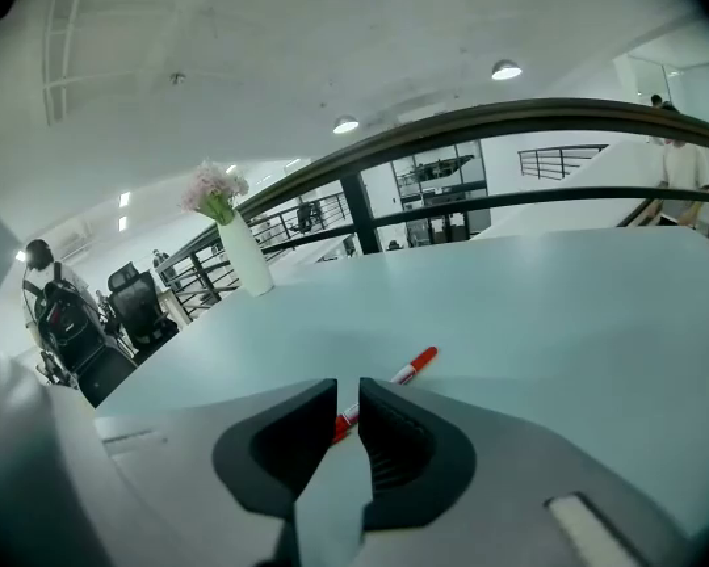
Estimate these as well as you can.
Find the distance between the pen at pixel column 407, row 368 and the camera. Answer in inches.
Close to 6.2 in.
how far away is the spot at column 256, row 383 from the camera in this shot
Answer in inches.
7.9 in from the camera.
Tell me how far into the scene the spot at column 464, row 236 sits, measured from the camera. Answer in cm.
I'd estimate 703.0 cm.
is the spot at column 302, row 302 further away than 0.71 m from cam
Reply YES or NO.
NO.
